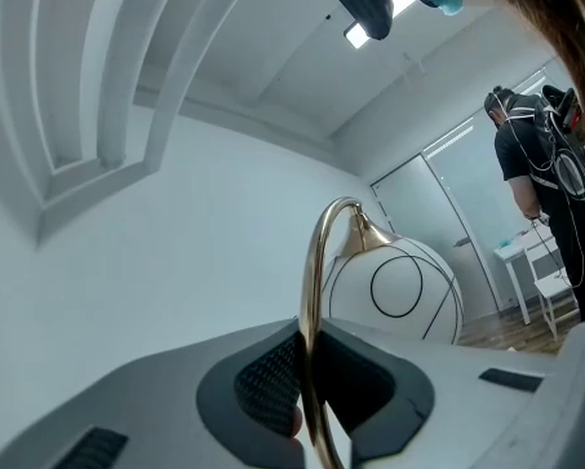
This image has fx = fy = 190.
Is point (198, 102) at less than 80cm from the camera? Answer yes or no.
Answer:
no
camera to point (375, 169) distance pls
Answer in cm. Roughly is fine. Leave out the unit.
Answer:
255
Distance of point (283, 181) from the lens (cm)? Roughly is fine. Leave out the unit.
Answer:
150
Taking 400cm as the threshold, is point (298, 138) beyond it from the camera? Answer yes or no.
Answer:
no
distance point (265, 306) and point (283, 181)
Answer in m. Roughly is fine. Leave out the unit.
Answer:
0.94
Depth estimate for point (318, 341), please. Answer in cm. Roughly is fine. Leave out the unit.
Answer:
10
